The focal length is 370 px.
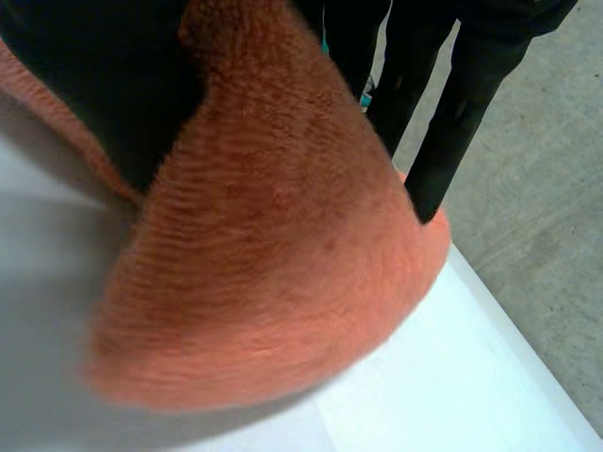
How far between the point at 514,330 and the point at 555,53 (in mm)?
448

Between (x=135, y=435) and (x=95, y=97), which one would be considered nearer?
(x=95, y=97)

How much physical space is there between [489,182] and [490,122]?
10.7cm

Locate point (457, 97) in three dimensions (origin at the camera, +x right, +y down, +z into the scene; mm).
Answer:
(49, -39, 114)

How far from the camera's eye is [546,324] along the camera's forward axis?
543 mm

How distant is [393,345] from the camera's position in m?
0.212

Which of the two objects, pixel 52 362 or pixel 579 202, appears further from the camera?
pixel 579 202

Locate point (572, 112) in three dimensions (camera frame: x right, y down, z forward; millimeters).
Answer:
(424, -171, 568)

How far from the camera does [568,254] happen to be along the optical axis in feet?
1.776

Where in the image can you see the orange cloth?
[283, 282]

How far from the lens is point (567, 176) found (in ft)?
1.833

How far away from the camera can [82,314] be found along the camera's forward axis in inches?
4.25

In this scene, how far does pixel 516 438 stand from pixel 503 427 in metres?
0.017

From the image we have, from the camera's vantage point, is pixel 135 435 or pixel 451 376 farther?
pixel 451 376

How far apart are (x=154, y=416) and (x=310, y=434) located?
5.6 cm

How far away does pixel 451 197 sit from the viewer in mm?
662

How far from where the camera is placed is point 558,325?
53.4 centimetres

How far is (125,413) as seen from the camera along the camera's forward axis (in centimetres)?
9.8
